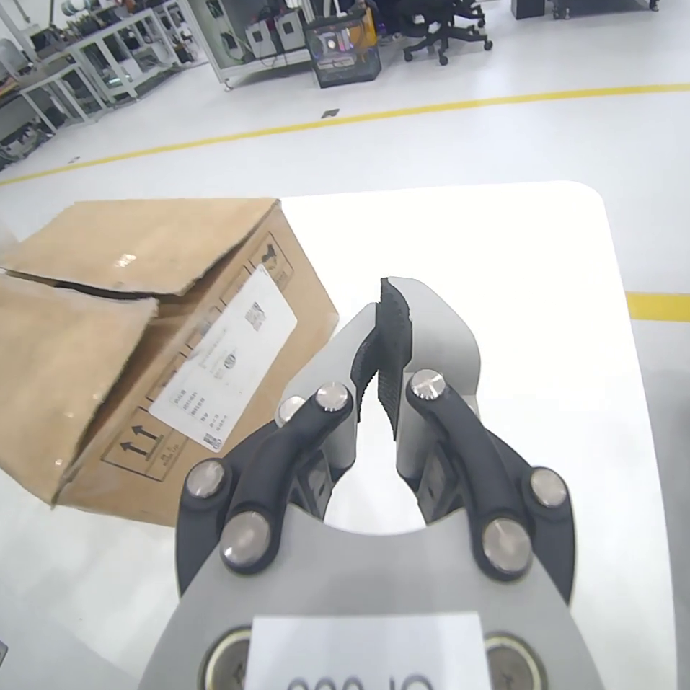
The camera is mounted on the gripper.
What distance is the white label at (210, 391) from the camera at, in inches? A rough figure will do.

~10in.

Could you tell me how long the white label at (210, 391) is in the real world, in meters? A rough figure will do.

~0.13m.

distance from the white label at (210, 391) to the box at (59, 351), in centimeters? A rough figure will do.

~10cm.

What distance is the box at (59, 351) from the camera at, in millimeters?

~215mm.

